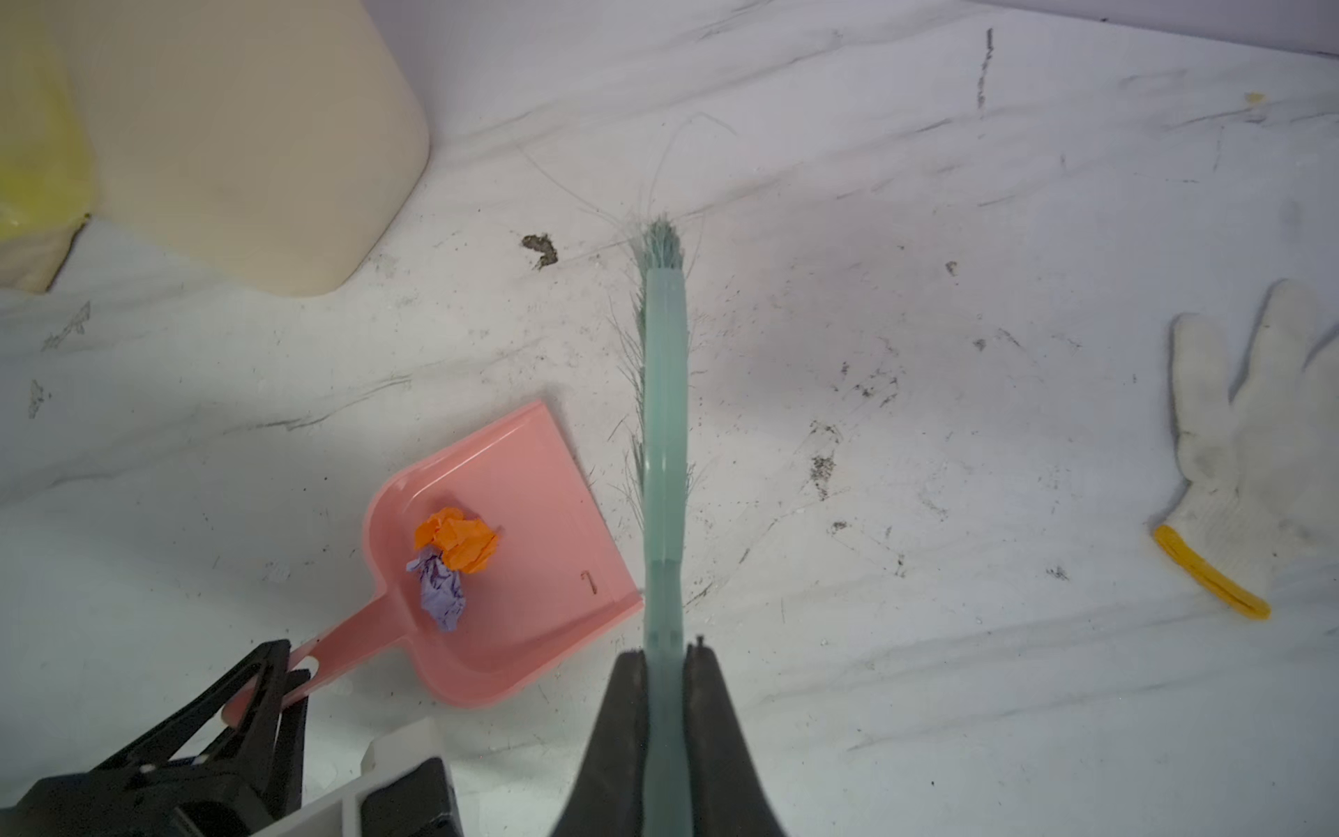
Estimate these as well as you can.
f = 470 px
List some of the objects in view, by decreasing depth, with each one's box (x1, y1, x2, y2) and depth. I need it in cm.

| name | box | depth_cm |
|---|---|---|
| orange crumpled paper | [414, 507, 499, 574] | 29.9 |
| purple crumpled paper | [406, 545, 466, 632] | 28.7 |

